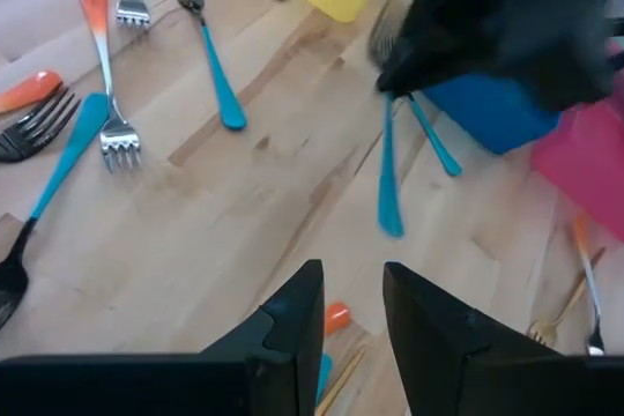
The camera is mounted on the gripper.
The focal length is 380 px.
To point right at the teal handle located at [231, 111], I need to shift 9 cm left and 3 cm up.
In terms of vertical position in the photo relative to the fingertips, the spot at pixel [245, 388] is further down.
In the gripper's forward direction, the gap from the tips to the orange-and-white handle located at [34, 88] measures 19 cm.
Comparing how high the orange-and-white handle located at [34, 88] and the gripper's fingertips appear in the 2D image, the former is higher.
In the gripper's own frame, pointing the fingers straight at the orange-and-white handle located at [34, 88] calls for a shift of 22 cm left and 5 cm up.
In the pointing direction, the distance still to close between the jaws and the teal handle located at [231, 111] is 24 cm.
